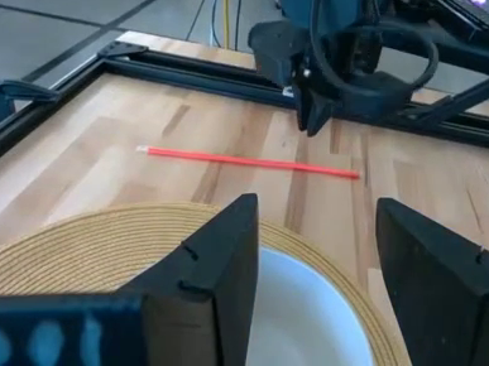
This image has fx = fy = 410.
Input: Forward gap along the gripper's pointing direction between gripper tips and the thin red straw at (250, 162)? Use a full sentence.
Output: In the gripper's forward direction, the gap from the tips to the thin red straw at (250, 162) measures 364 mm.
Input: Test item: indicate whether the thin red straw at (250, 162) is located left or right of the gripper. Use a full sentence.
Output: The lateral correction needed for the thin red straw at (250, 162) is to the left.
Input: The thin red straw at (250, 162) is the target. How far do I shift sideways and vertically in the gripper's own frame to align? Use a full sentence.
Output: The in-plane displacement from the gripper axis to the thin red straw at (250, 162) amounts to 54 mm left and 137 mm down.
